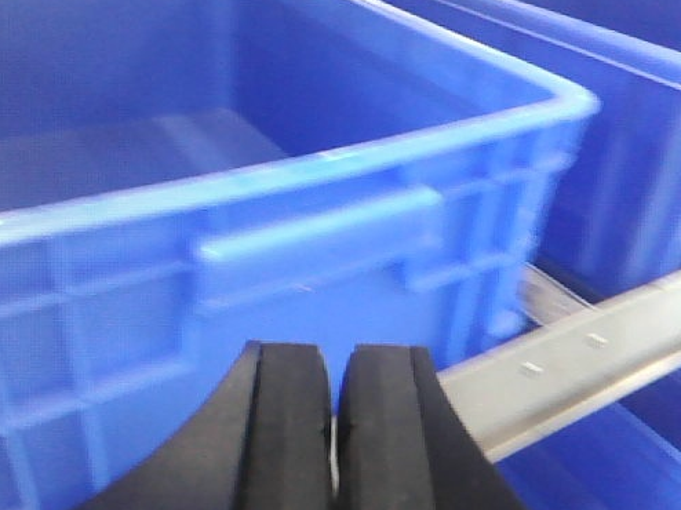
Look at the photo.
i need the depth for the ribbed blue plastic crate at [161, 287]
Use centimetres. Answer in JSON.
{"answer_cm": 24.9}
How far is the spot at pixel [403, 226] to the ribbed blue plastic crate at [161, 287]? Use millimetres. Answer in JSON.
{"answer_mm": 103}
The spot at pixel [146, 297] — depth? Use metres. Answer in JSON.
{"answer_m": 0.249}
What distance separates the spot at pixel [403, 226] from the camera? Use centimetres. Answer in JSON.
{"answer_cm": 28.7}
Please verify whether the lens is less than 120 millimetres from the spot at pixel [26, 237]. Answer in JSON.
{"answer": false}
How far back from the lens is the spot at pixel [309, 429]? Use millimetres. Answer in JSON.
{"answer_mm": 93}
